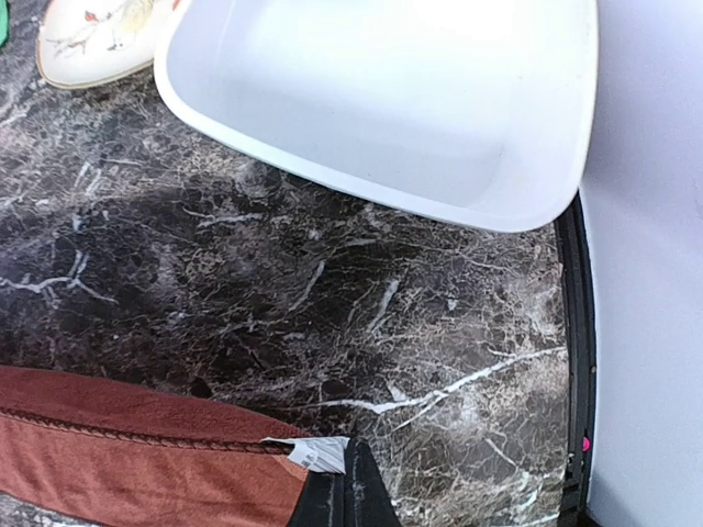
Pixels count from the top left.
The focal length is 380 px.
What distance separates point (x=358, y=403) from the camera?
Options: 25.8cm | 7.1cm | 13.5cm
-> 25.8cm
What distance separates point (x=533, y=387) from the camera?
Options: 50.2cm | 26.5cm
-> 26.5cm
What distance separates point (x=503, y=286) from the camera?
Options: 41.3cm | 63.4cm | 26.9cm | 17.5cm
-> 26.9cm
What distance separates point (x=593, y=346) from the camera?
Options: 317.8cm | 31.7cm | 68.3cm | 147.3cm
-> 31.7cm
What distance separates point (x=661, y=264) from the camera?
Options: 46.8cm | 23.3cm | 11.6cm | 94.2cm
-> 23.3cm
